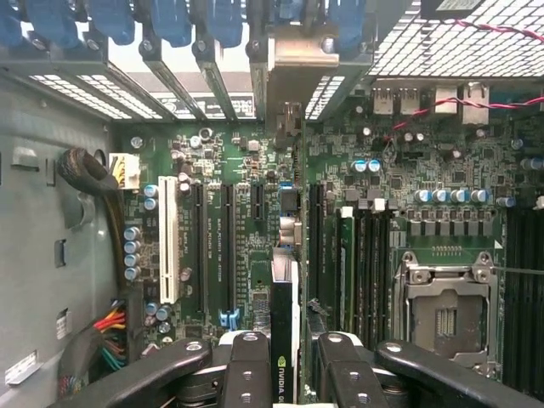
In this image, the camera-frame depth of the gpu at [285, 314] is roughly 4.7 in.
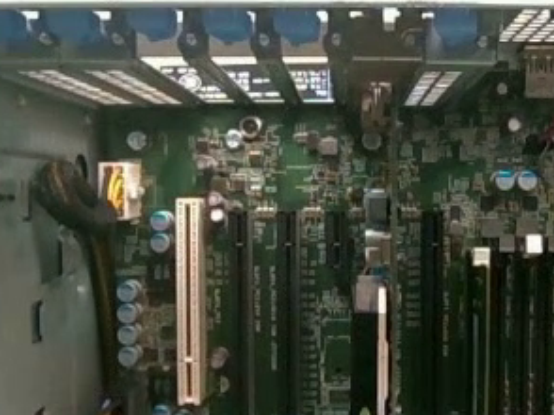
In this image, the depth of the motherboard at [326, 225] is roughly 12.4 in.
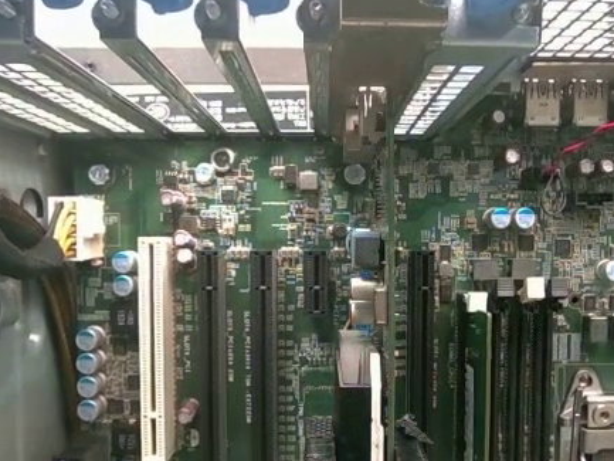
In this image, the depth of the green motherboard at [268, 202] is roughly 8.7 in.
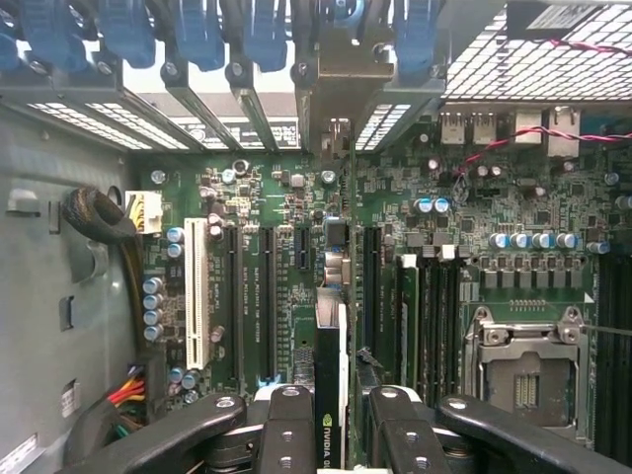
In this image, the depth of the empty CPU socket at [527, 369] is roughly 9.2 in.
